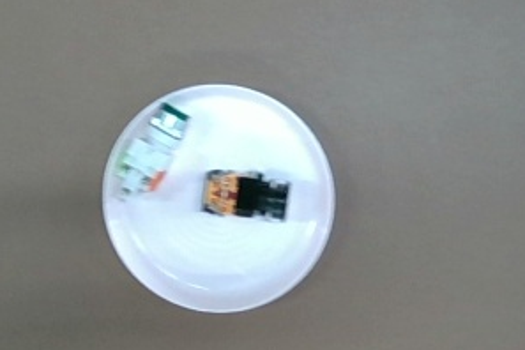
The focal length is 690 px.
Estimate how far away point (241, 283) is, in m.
0.57
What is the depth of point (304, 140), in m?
0.55
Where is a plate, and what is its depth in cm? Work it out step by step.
Location: (216, 264)
Edges: (103, 198), (333, 198)
Span in pixels = 333 - 103 = 230 px
Actual span ≈ 18.5 cm
Depth = focal length * actual span / span in pixels = 690 * 18.5 / 230 = 55.5 cm
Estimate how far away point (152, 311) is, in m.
0.58
